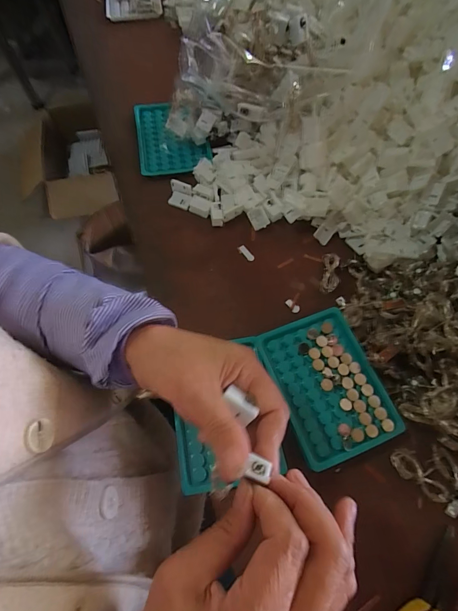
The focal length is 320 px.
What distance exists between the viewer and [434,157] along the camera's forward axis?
35.9 centimetres

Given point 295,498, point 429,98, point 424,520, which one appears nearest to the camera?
point 295,498

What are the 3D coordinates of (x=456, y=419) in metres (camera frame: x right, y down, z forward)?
(0.200, 0.101, 0.279)

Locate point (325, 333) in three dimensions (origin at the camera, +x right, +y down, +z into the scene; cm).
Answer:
(9.8, 2.9, 32.5)

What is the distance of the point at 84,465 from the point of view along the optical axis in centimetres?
27.0

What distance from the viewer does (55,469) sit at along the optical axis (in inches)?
9.26

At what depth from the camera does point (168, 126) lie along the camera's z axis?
42.7cm

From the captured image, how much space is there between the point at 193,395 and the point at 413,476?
0.232 m

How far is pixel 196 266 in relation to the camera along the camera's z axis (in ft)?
1.255

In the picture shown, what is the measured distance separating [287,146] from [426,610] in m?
0.485

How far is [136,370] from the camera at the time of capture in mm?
233

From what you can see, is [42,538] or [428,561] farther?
[428,561]

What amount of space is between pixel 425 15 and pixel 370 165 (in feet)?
0.589

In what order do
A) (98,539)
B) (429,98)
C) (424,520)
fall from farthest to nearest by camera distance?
(429,98) > (424,520) > (98,539)

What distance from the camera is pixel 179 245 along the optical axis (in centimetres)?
39.8

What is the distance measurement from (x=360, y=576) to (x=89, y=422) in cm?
26.1

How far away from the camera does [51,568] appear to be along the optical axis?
192mm

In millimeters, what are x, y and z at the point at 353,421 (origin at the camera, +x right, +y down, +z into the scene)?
(114, 107, 293)

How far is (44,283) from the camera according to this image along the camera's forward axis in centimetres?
27.9

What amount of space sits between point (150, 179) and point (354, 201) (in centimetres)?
26.1

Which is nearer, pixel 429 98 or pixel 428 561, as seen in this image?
pixel 428 561

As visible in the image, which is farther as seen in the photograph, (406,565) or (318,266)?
(318,266)

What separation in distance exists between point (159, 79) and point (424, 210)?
66.0 cm
